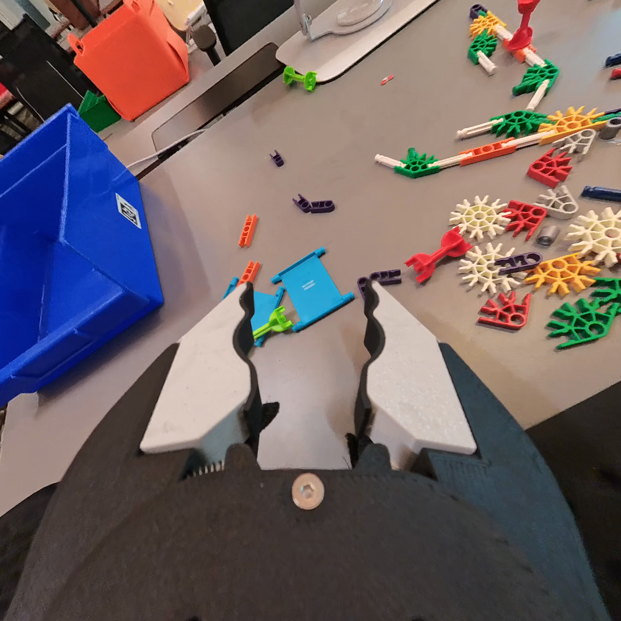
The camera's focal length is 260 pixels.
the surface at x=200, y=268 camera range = 280mm
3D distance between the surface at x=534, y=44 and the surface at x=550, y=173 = 161mm
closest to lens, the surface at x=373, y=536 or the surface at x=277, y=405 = the surface at x=373, y=536
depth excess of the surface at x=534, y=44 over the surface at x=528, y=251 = 65mm
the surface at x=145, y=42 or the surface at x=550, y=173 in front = the surface at x=550, y=173
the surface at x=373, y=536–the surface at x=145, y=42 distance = 1780mm
